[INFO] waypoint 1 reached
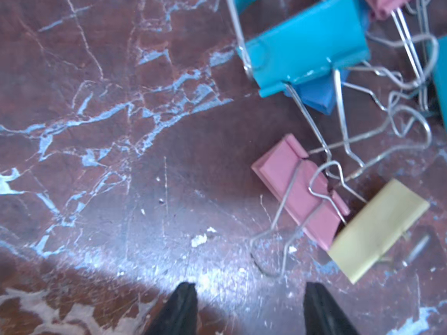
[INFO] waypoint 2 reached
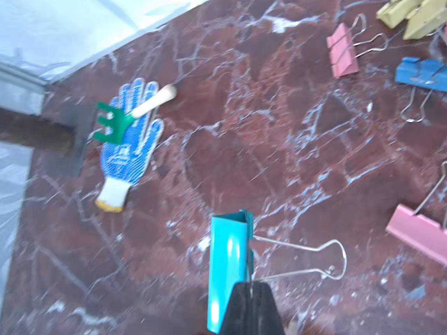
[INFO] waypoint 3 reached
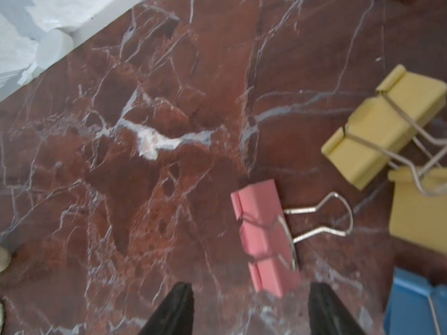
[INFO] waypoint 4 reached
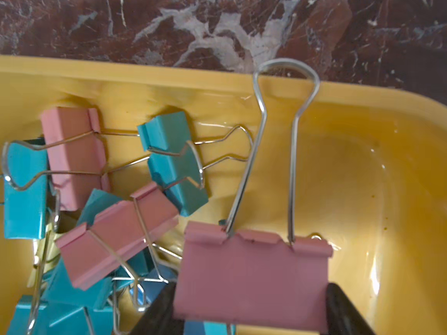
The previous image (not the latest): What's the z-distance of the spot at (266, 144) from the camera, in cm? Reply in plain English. The depth of the spot at (266, 144) is 14.8 cm.
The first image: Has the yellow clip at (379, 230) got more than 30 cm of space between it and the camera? no
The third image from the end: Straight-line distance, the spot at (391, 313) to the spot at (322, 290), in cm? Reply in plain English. The Euclidean distance from the spot at (391, 313) to the spot at (322, 290) measures 6.1 cm.
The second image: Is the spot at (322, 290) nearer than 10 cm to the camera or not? no
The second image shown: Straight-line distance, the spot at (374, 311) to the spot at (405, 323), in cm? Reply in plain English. Between the spot at (374, 311) and the spot at (405, 323), the distance is 2.5 cm.
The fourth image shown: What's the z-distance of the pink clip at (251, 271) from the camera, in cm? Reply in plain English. The pink clip at (251, 271) sits 9.0 cm from the camera.
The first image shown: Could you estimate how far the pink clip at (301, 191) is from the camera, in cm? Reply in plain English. The camera sees the pink clip at (301, 191) at a depth of 13.0 cm.
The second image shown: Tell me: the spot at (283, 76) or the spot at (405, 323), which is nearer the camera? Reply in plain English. Of the spot at (283, 76) and the spot at (405, 323), the camera is closer to the spot at (405, 323).
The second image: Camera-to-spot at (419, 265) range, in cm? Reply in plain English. The z-distance from the camera to the spot at (419, 265) is 22.0 cm.
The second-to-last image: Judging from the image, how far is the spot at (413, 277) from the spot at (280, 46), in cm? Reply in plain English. Measured in 3D, the distance from the spot at (413, 277) to the spot at (280, 46) is 12.6 cm.
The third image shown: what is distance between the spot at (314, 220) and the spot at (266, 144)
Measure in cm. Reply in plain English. The distance from the spot at (314, 220) to the spot at (266, 144) is 4.7 cm.
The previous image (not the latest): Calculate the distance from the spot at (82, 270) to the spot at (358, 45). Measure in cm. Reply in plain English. The spot at (82, 270) and the spot at (358, 45) sit about 24.9 cm from each other.
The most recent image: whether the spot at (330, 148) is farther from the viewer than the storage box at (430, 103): yes
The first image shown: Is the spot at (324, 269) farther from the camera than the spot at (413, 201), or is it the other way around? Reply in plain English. Of the spot at (324, 269) and the spot at (413, 201), the one with the larger depth is the spot at (324, 269).
